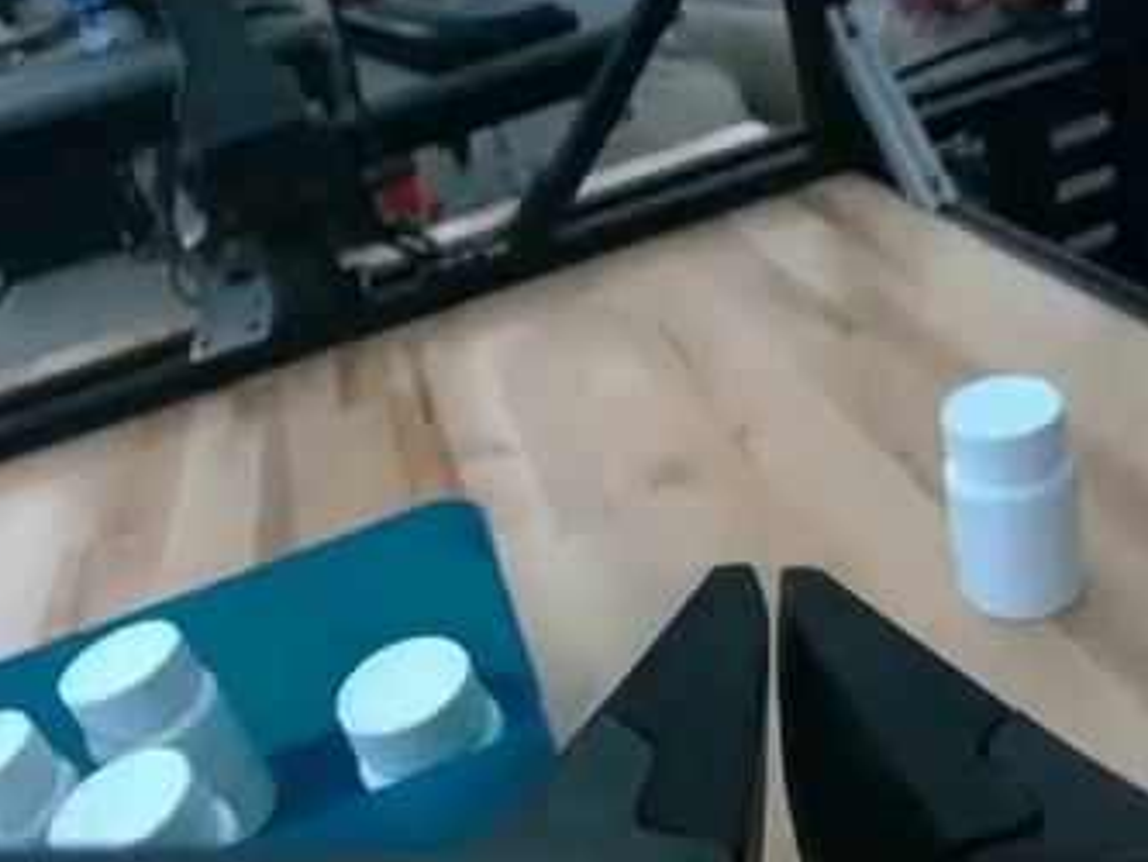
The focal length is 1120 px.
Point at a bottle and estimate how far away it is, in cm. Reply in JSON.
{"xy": [1008, 443], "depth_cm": 35.9}
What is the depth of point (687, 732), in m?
0.071
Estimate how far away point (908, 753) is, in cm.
6.8
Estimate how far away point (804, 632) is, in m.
0.090
